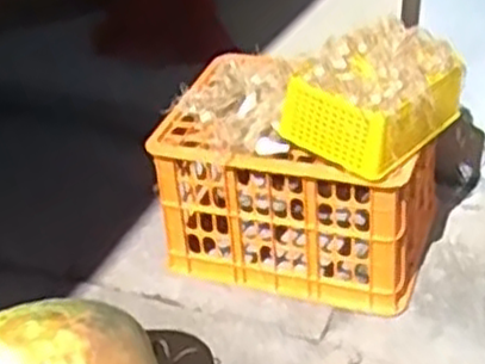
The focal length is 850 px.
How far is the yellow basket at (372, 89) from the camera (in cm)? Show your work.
Edges: (306, 150), (442, 39)
Actual size: about 29.9 cm
Size in pixels = sqrt((442 - 306)^2 + (150 - 39)^2) = 176 px
Distance from the camera = focal length * actual size / size in pixels = 850 * 29.9 / 176 = 144.4 cm
